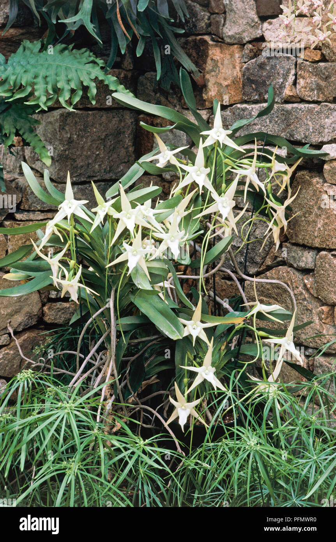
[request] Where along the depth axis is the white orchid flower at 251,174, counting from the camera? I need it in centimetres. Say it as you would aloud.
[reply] One hundred sixty centimetres.
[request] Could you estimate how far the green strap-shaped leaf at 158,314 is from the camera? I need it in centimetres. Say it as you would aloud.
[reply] One hundred fifty-six centimetres.
